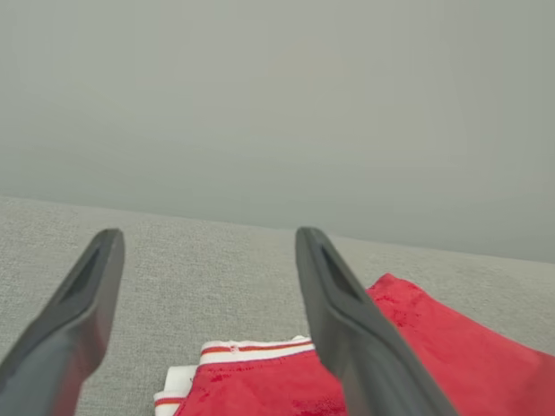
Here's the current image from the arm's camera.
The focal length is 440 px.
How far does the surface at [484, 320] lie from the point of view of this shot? 40.8 cm.
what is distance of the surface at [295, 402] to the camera 23.2 cm.
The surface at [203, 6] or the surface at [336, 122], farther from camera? The surface at [336, 122].
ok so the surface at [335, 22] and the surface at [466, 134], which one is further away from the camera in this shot The surface at [466, 134].
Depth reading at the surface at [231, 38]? 58.0 cm.
